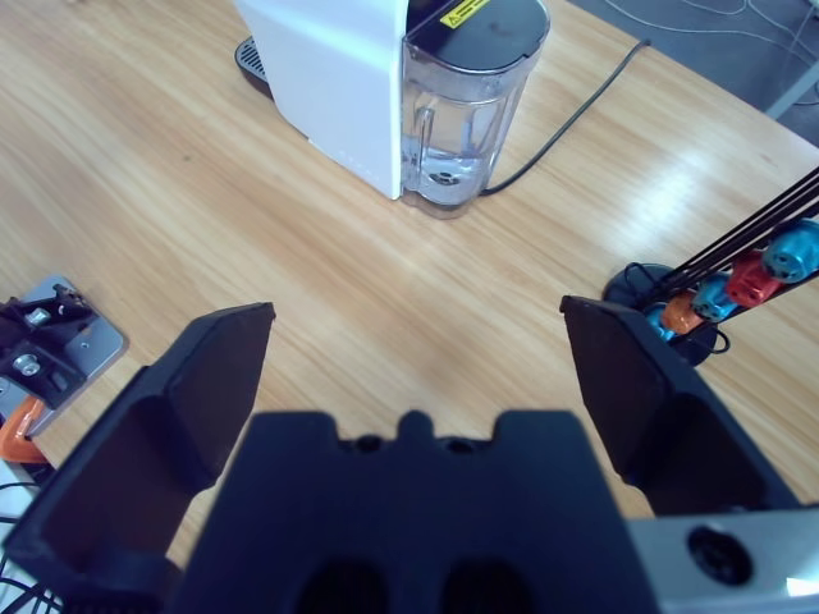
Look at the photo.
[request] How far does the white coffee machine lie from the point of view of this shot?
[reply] 11.0in
